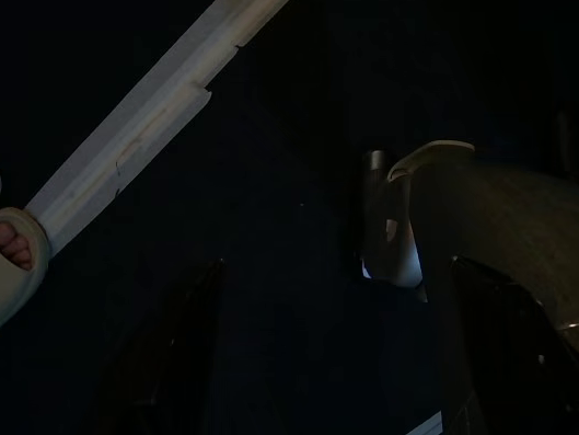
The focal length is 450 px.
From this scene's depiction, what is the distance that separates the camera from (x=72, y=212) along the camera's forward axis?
56.1 centimetres

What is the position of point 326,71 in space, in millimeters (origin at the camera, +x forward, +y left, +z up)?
(567, -48, 185)

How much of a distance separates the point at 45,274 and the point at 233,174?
26.8cm

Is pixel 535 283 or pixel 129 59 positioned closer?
pixel 535 283

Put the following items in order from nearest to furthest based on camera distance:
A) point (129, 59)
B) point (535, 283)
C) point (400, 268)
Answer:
point (535, 283) → point (400, 268) → point (129, 59)

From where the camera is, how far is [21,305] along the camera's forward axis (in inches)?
21.94

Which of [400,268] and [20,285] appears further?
[20,285]

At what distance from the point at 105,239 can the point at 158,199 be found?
0.08 m

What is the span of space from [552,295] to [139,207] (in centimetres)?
52.6

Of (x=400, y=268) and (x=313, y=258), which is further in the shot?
(x=313, y=258)

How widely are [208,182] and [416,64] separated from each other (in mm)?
310

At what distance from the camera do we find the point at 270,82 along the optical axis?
558 mm

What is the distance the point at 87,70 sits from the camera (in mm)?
533

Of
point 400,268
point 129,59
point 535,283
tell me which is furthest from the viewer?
point 129,59

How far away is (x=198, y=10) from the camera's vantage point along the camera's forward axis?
528 mm

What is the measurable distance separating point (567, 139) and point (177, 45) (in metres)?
0.51

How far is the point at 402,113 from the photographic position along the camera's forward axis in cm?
58.9

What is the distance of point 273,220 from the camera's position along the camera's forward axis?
1.957 ft

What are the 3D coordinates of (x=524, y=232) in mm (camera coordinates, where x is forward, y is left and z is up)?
(131, -71, -5)

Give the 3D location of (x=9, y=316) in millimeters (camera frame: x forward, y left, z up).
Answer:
(559, 341, -120)

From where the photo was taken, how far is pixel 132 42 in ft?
1.73

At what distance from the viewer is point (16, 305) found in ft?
1.81

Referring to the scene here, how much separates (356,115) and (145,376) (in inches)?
21.61
